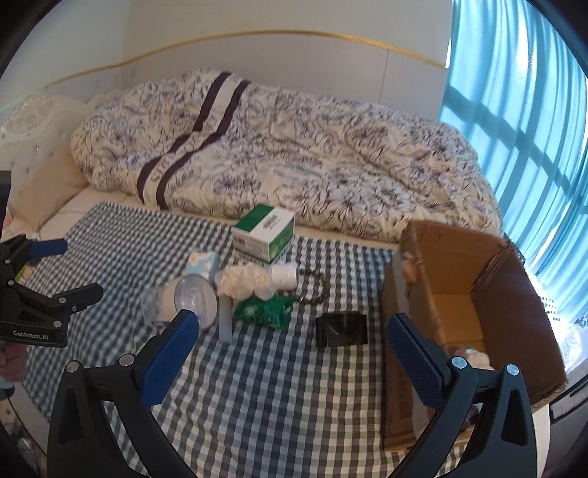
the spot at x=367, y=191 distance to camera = 19in
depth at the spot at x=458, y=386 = 2in
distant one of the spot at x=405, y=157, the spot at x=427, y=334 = the spot at x=405, y=157
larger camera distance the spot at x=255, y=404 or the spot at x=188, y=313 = the spot at x=255, y=404
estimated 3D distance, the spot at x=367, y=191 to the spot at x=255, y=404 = 18in
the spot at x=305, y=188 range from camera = 18in
